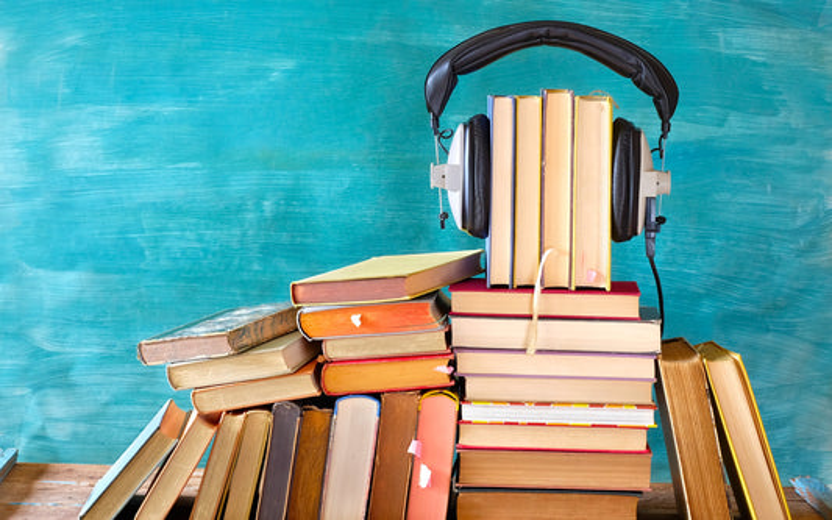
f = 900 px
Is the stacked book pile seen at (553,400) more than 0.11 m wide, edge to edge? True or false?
true

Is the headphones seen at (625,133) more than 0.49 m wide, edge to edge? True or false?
false

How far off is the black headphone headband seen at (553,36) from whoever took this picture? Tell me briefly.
Roughly 0.831 m from the viewpoint.

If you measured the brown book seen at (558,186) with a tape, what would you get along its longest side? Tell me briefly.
Best guess, 0.171 m.

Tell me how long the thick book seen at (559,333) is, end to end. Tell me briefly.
0.180 m or so.

